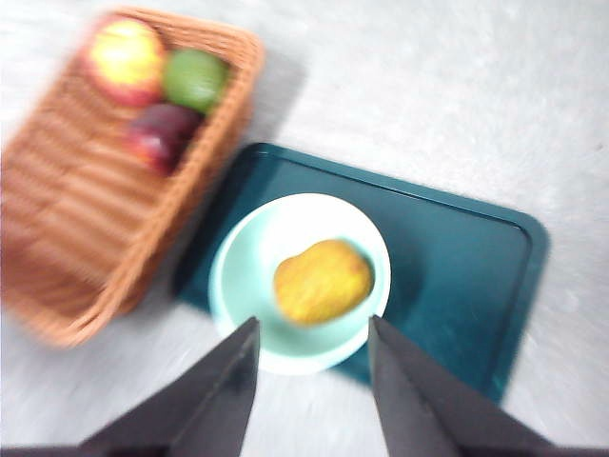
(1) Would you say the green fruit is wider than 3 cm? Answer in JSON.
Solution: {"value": true}
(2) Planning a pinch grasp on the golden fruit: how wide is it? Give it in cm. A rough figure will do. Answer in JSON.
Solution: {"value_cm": 7}
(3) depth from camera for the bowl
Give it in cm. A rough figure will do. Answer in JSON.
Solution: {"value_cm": 31}
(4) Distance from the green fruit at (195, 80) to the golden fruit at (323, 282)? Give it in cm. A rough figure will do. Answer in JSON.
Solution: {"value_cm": 20}
